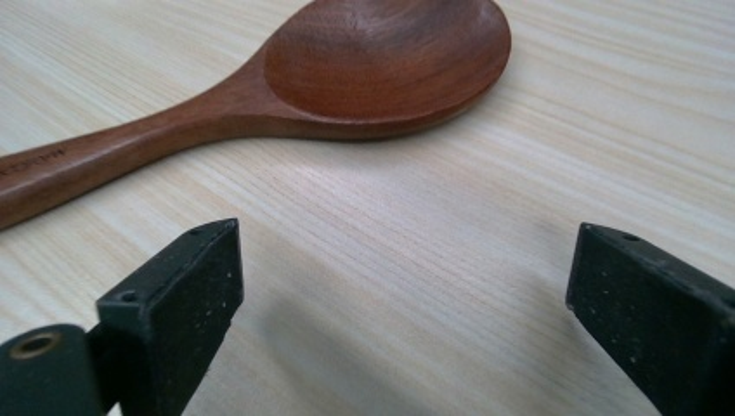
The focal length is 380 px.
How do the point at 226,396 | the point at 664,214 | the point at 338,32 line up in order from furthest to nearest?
the point at 338,32 → the point at 664,214 → the point at 226,396

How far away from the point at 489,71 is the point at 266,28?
0.100 metres

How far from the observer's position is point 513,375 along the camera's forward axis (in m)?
0.096

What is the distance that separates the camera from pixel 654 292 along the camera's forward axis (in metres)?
0.064

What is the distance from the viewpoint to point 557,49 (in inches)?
6.12

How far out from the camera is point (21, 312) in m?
0.110

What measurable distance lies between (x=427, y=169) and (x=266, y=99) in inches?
2.39

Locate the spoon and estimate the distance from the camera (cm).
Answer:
[382,59], 13.7 cm

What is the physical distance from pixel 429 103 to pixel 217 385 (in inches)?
4.19

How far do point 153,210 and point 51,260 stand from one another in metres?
0.033

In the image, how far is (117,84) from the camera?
154mm

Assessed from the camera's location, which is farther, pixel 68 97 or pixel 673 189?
pixel 68 97

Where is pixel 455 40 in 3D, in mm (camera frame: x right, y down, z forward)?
(33, -62, 139)

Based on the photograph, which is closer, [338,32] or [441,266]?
[441,266]

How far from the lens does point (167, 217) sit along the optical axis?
0.123 metres

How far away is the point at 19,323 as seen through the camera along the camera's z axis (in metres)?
0.108

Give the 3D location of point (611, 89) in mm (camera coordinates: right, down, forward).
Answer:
(94, -46, 144)

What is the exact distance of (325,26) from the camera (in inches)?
5.55
